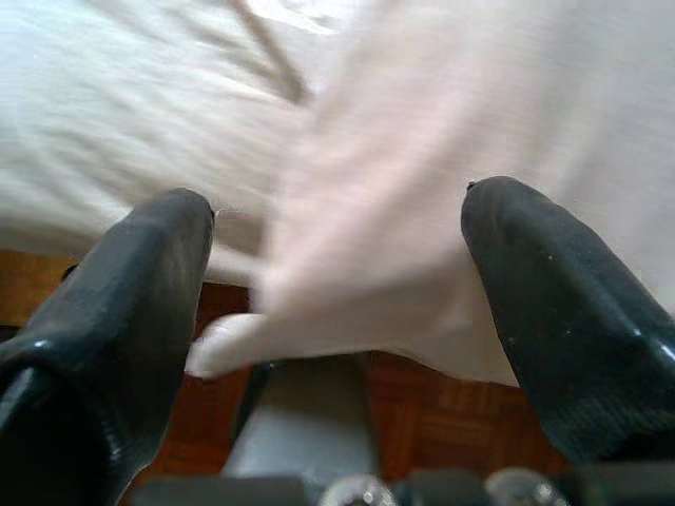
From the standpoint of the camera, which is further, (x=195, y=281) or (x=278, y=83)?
(x=278, y=83)

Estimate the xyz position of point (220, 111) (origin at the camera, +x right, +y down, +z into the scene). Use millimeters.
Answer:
(-60, -74, 223)

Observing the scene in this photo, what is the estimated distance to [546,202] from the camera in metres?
0.076

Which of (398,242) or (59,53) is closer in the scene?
(398,242)

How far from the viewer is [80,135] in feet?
0.761

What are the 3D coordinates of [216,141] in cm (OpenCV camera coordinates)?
(-6.2, -5.8, 22.3)

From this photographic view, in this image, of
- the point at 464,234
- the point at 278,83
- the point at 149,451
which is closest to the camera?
the point at 149,451

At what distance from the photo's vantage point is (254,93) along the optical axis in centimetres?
22.0

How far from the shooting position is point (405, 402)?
83.7cm

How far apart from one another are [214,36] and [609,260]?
0.737 ft

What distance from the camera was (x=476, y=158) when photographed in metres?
0.101

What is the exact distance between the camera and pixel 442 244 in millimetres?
104

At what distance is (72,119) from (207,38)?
0.088 metres

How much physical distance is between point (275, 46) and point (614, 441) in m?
0.218

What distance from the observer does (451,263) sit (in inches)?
4.10

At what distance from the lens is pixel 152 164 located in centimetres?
23.0

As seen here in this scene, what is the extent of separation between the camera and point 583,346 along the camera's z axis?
2.41 inches

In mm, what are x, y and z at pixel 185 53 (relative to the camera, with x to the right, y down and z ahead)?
(-80, -107, 225)

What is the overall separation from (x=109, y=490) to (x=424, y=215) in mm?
83

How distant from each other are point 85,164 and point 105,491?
0.726 ft

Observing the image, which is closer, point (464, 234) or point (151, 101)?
point (464, 234)

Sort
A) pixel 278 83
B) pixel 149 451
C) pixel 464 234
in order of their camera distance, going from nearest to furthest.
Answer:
pixel 149 451 < pixel 464 234 < pixel 278 83

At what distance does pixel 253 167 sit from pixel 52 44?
0.133 metres
